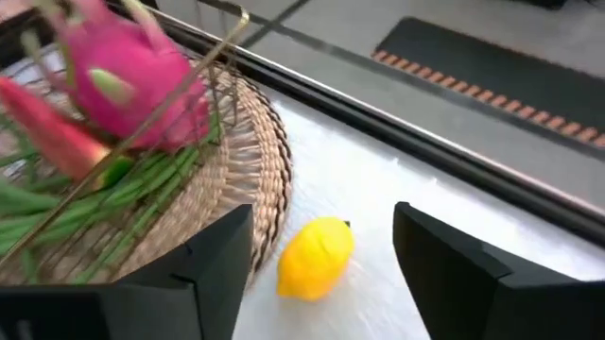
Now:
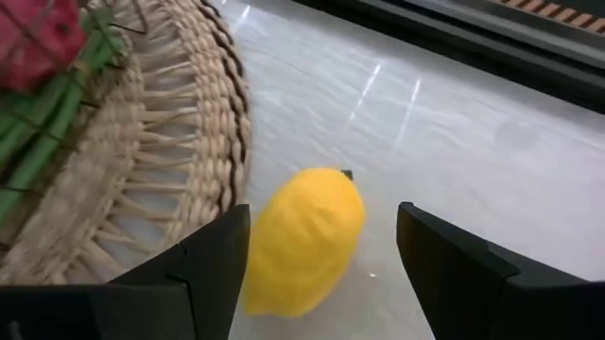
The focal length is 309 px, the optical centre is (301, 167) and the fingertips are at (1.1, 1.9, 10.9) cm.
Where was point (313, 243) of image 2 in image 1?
[323, 256]
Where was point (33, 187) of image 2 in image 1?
[159, 209]
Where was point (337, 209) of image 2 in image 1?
[339, 240]
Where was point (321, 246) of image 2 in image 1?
[327, 258]
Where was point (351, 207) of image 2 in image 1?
[347, 240]
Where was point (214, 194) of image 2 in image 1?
[264, 227]
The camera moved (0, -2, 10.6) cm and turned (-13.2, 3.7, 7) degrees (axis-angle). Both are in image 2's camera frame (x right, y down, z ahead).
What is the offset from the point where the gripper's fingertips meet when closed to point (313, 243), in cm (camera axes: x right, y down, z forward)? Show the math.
Match in image 1: (323, 256)
Lens distortion: small
With the camera's turn undone = (323, 256) rotated by (13.2, -3.7, -7) degrees = (309, 180)
Shift in y = 180 - 243 = -63 px
Pixels from centre = 180 - 167 = 13 px
Depth = (focal length * move down - pixels from centre * move ahead) / shift = (309 * (-2) - 13 * 10.6) / (-63) = (-618 - 137.8) / (-63) = -755.8 / (-63) = 12.0 cm
Right of the camera = (x - centre x) * depth / focal length = (313 - 301) * 12.0 / 309 = 0.5 cm
Down from the camera = (y - centre y) * depth / focal length = (243 - 167) * 12.0 / 309 = 3.0 cm
Offset = (right, down, depth) - fingertips = (0.5, 3.0, 12.0) - (1.1, 1.9, 10.9) = (-0.6, 1.1, 1.1) cm
Between the fingers? maybe
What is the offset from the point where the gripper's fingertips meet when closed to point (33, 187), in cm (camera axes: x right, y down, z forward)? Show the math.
Match in image 1: (159, 209)
Lens distortion: small
With the camera's turn undone = (159, 209) rotated by (13.2, -3.7, -7) degrees = (138, 156)
Shift in x = 138 - 33 = 105 px
Pixels from centre = 138 - 301 = -163 px
Depth = (focal length * move right - pixels from centre * move ahead) / shift = (309 * 0 - (-163) * 10.6) / 105 = (0 - (-1727.8)) / 105 = 1727.8 / 105 = 16.5 cm
Right of the camera ≈ -14.6 cm
Down from the camera ≈ 1.1 cm
Offset = (right, down, depth) - fingertips = (-14.6, 1.1, 16.5) - (1.1, 1.9, 10.9) = (-15.7, -0.8, 5.6) cm
Between the fingers? no
